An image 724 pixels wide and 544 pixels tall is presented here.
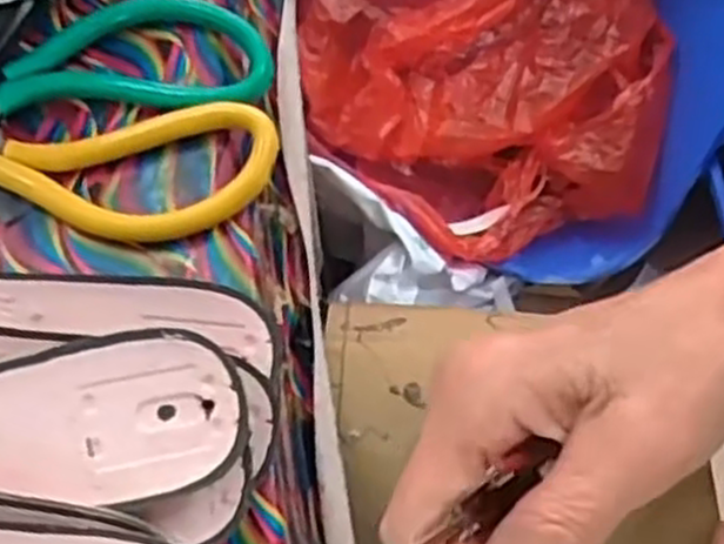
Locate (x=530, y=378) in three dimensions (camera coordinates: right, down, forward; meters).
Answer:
(0.041, 0.026, 0.219)

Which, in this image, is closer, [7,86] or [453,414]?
[453,414]

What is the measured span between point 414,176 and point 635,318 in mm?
776

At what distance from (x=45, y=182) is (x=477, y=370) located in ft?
0.667

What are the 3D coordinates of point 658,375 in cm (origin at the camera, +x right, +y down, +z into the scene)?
(7.2, 2.5, 21.9)

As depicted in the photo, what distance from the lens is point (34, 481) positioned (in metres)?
0.273

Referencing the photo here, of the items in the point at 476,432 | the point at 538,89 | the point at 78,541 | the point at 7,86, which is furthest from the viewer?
the point at 538,89

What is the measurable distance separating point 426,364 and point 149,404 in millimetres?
159

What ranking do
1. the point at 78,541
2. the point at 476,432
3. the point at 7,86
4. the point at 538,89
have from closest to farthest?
the point at 476,432 → the point at 78,541 → the point at 7,86 → the point at 538,89

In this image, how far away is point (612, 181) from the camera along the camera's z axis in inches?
36.60

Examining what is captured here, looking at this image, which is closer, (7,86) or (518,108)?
(7,86)

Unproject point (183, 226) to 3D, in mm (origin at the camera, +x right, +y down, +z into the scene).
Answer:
(-64, -16, 345)

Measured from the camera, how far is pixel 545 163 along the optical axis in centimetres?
96.5

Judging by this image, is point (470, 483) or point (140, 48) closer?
point (470, 483)

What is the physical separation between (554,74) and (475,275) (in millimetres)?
220

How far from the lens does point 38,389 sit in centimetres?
27.4

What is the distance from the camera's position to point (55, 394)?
27.5cm

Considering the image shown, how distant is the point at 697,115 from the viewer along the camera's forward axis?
1106mm

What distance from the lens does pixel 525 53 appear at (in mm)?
942

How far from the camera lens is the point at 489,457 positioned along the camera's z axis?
22.1 centimetres

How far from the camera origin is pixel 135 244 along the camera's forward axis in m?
0.350

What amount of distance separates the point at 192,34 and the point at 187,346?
0.162 metres

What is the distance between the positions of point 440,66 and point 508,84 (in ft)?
0.236
